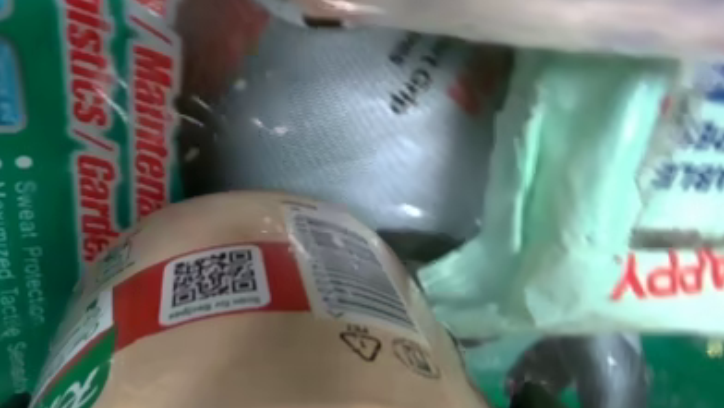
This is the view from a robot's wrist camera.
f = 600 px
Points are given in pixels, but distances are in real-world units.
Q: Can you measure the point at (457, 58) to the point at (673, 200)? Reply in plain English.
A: Roughly 37 mm.
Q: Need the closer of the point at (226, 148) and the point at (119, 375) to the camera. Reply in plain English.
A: The nearer one is the point at (119, 375).
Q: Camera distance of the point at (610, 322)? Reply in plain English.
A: About 94 mm.
